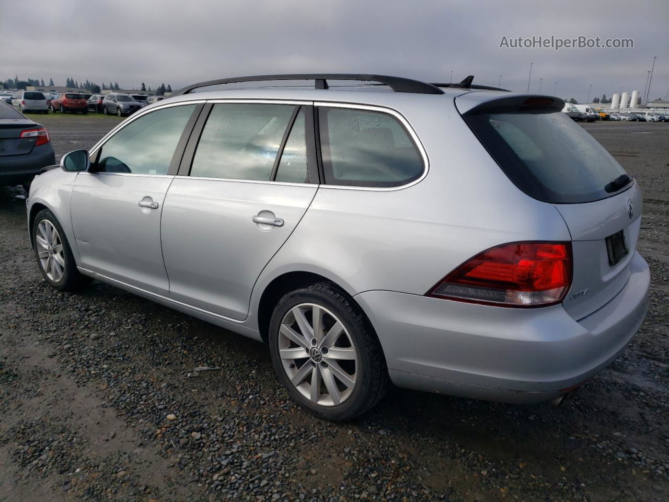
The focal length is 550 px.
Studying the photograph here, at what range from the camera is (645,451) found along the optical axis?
106 inches

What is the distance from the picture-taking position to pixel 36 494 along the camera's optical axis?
2.38m

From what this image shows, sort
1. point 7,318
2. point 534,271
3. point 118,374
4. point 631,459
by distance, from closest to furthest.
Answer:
1. point 534,271
2. point 631,459
3. point 118,374
4. point 7,318

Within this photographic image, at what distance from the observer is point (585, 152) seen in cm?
287

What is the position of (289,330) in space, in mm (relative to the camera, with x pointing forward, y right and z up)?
(2980, -244, -431)

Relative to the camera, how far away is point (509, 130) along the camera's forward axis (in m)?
2.60

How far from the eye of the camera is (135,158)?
3895mm

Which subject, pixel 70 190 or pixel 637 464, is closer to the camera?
pixel 637 464

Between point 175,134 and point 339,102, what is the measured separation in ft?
4.34

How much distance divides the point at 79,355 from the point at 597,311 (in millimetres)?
3110

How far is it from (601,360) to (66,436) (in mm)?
2587

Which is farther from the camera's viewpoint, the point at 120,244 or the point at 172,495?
the point at 120,244

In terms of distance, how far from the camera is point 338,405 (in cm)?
286

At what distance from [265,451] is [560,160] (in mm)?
2002

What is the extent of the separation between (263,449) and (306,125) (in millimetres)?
1696

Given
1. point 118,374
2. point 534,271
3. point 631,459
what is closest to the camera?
point 534,271

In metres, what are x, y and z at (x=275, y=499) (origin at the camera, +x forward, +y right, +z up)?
(2.37, -0.25, -1.07)

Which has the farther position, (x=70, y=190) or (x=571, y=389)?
(x=70, y=190)

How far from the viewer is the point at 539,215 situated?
2.25 metres

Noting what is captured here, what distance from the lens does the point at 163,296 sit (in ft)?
12.1

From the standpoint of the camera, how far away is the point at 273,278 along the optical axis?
9.62ft

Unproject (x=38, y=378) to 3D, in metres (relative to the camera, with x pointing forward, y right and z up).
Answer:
(3.32, -1.78, -0.77)

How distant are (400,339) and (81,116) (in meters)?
42.3
